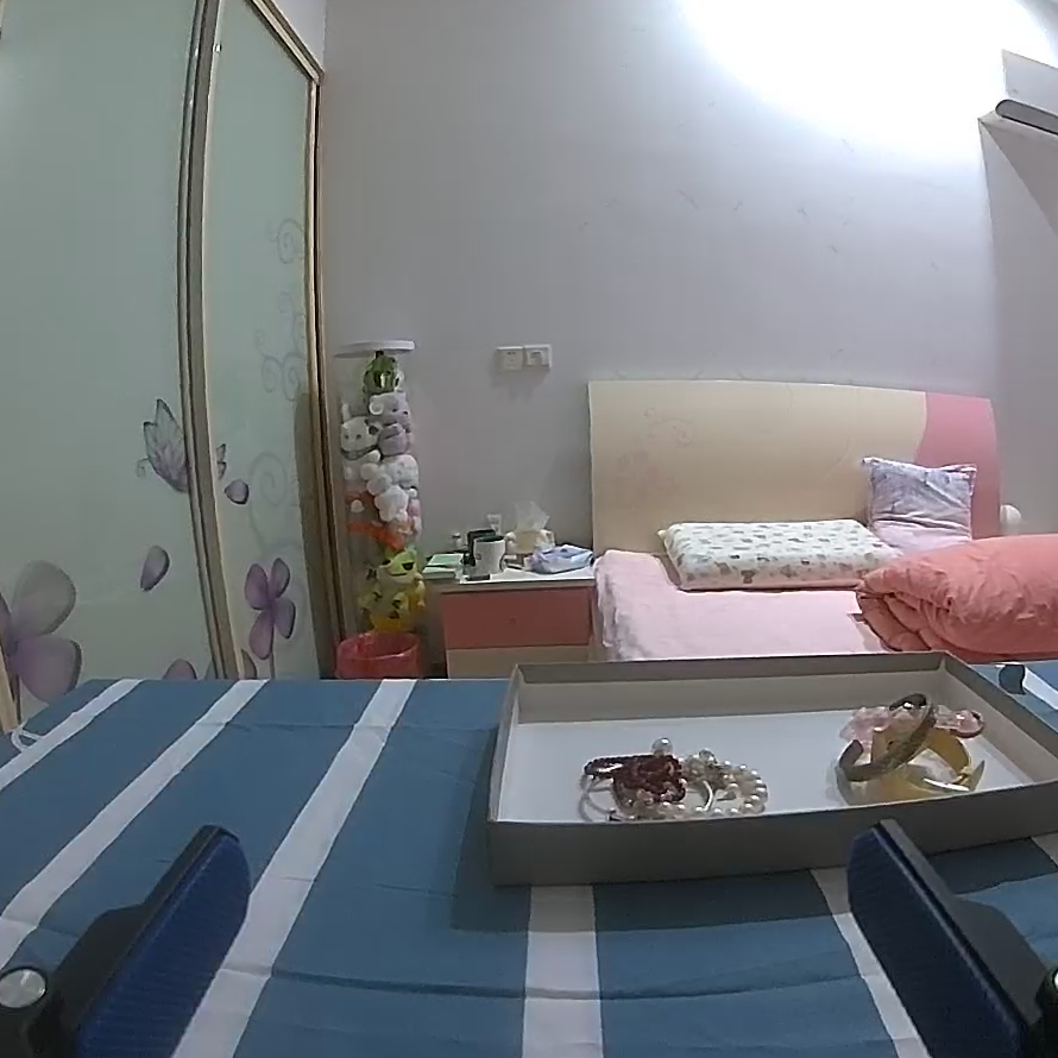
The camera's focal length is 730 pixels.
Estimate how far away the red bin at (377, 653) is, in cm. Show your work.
Actual size ≈ 24.8 cm
Edges: (338, 655), (420, 655)
Apparent size = 420 - 338 = 82 px
Depth = focal length * actual size / apparent size = 730 * 24.8 / 82 = 220.8 cm
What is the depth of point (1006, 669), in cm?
54.4
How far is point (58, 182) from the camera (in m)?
0.85
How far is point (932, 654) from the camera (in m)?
0.50
